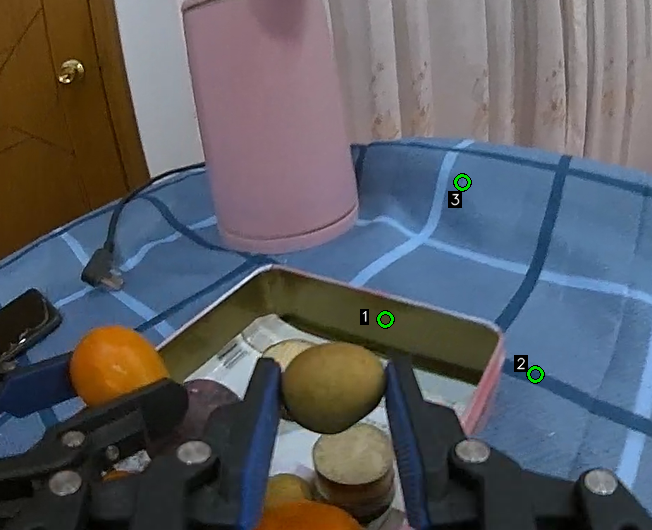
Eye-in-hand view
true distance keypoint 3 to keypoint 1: 19 cm
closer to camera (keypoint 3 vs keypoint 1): Keypoint 1
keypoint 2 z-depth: 22 cm
